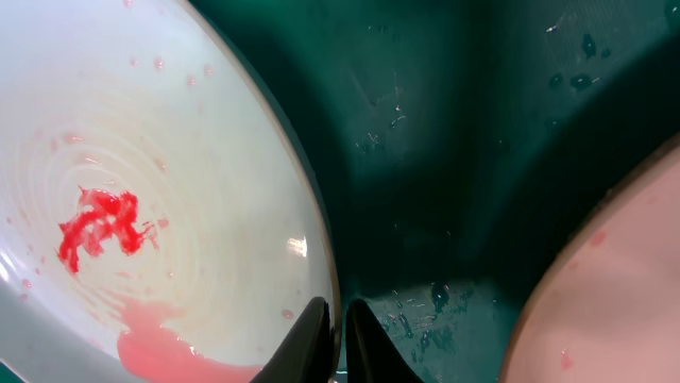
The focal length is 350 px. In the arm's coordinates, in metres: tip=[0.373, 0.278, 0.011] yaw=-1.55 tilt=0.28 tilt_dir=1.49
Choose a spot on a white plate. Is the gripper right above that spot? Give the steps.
White plate: at (138, 116)
Spot straight below the gripper: (343, 298)
Gap right in the image: about -0.060 m
Gap up in the image: about 0.050 m
Image right, in the arm's axes = (cos(yaw), sin(yaw)) = (cos(-1.55), sin(-1.55)) = (0.021, -1.000)
Image up, in the arm's axes = (-sin(yaw), cos(yaw)) = (1.000, 0.021)
Move = gap right * image right + gap up * image up = -0.060 * (0.021, -1.000) + 0.050 * (1.000, 0.021) = (0.049, 0.061) m
Target = tip + move = (0.373, 0.278) + (0.049, 0.061) = (0.422, 0.339) m
Distance to move = sqrt(0.049^2 + 0.061^2) = 0.078 m
Lined up (within 0.02 m)? 0.078 >= 0.02, so no
